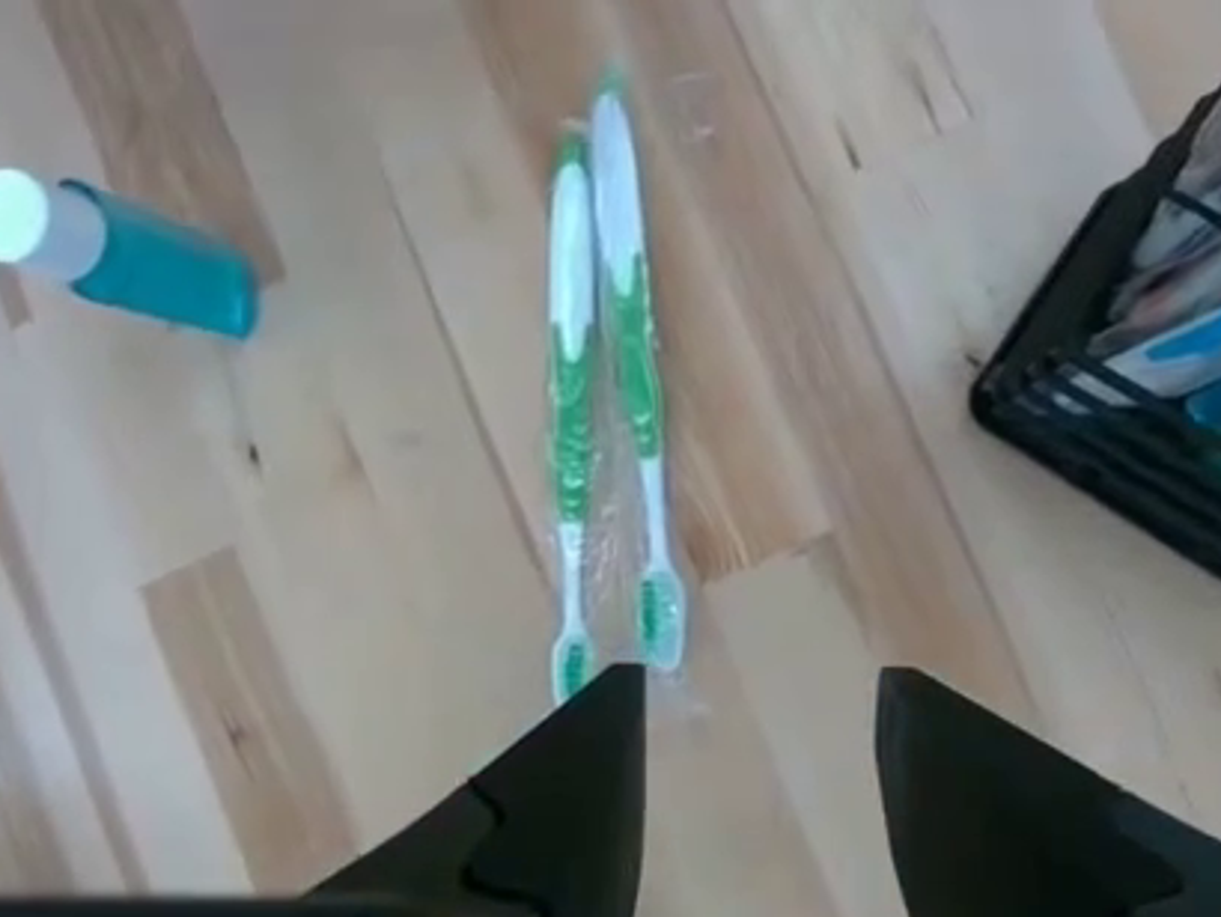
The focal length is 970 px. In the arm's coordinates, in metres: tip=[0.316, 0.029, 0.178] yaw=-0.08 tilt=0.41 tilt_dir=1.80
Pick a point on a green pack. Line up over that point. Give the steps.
Green pack: at (606, 388)
Going straight down, the gripper lands at: (787, 617)
Error right in the picture ≈ -0.057 m
Error up in the picture ≈ 0.071 m
Picture right, in the arm's axes = (cos(yaw), sin(yaw)) = (cos(-0.08), sin(-0.08)) = (0.997, -0.080)
Picture up, in the arm's axes = (-sin(yaw), cos(yaw)) = (0.080, 0.997)
Move = error right · picture right + error up · picture up = -0.057 · (0.997, -0.080) + 0.071 · (0.080, 0.997) = (-0.051, 0.075) m
Goal = tip + move = (0.316, 0.029) + (-0.051, 0.075) = (0.265, 0.104) m
Length of the move = √((-0.051)² + 0.075²) = 0.091 m
Lined up to begin with (within 0.02 m)? 0.091 ≥ 0.02, so no
